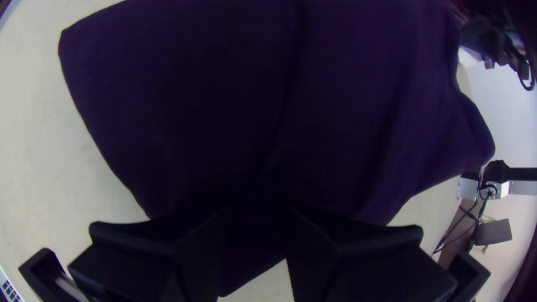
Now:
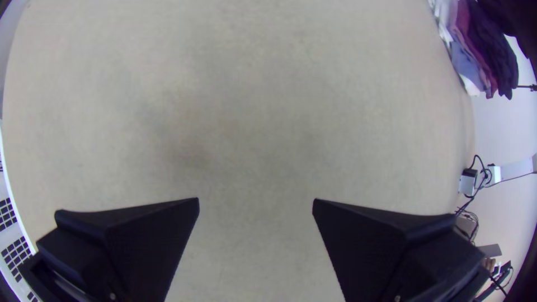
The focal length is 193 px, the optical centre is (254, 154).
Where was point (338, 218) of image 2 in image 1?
on the gripper
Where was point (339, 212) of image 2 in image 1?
on the gripper
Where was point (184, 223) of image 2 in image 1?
on the gripper
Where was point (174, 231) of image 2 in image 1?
on the gripper
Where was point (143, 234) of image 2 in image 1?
on the gripper
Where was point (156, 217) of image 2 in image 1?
on the gripper
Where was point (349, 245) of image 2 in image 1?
on the gripper
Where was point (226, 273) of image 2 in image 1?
out of view
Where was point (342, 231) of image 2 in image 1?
on the gripper
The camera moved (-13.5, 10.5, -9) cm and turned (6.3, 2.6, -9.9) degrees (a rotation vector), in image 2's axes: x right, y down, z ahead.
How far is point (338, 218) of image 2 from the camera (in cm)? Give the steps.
In image 1: it moves with the camera, so can't triangulate
Estimated depth ≈ 8.1 cm
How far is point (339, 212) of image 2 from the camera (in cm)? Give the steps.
In image 1: it moves with the camera, so can't triangulate
Estimated depth ≈ 8.1 cm
